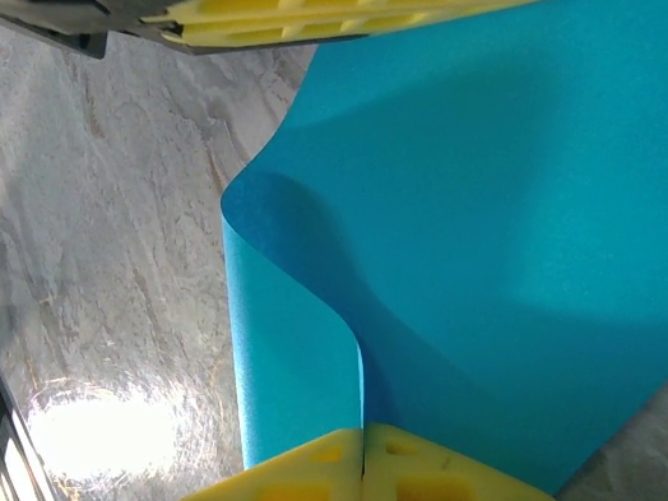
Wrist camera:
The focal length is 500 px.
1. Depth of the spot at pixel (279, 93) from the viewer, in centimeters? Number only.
12.9
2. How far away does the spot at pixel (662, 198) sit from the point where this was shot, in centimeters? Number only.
6.9
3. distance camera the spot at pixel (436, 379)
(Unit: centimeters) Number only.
9.4
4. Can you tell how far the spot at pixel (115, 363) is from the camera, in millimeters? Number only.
193
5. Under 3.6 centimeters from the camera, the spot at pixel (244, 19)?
no
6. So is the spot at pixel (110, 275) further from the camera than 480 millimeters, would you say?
no
